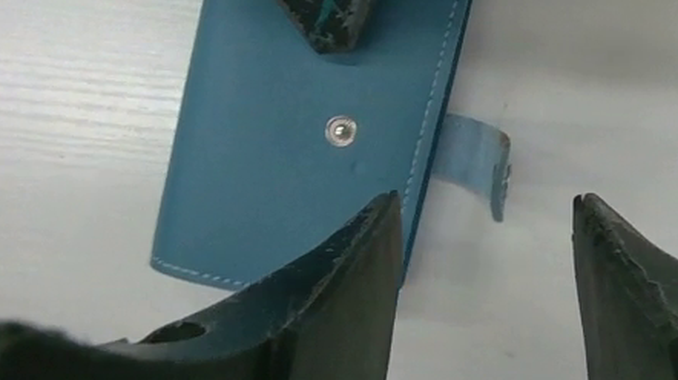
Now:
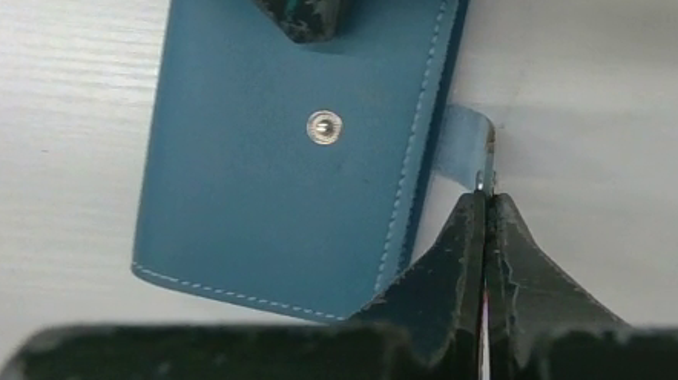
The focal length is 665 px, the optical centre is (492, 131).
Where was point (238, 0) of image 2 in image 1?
[266, 16]
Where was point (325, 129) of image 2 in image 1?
[342, 132]
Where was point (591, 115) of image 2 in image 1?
[572, 125]
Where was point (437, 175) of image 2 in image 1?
[433, 177]
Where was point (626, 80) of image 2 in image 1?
[603, 94]
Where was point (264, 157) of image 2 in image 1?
[285, 157]
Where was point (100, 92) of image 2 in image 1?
[120, 101]
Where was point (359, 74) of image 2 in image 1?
[374, 83]
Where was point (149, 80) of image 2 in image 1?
[168, 90]
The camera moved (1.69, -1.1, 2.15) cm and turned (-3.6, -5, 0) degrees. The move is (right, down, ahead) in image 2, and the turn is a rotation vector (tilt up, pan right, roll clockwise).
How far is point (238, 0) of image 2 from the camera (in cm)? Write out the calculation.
In image 1: (266, 16)
Lens distortion: small
Corrected for the turn = (266, 16) rotated by (3.6, 5, 0) degrees = (327, -24)
Shift in x = 327 - 238 = 89 px
Pixels from centre = 327 - 492 = -165 px
Depth = (focal length * move right - pixels from centre * move ahead) / shift = (665 * 1.69 - (-165) * 2.15) / 89 = (1123.85 - (-354.75)) / 89 = 1478.6 / 89 = 16.6 cm
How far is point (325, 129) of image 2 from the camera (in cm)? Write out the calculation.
In image 1: (342, 132)
Lens distortion: small
Corrected for the turn = (342, 132) rotated by (3.6, 5, 0) degrees = (402, 90)
Shift in x = 402 - 325 = 77 px
Pixels from centre = 402 - 492 = -90 px
Depth = (focal length * move right - pixels from centre * move ahead) / shift = (665 * 1.69 - (-90) * 2.15) / 77 = (1123.85 - (-193.5)) / 77 = 1317.35 / 77 = 17.1 cm
